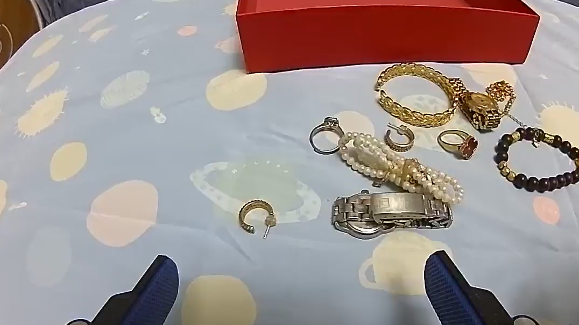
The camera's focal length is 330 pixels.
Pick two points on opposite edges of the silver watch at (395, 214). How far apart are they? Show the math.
Actual span ≈ 5.9 cm
Edge pixels: (331, 214), (452, 214)
Span in the image = 452 - 331 = 121 px
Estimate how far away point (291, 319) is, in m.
0.131
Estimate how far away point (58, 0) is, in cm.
78.8
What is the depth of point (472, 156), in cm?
18.1
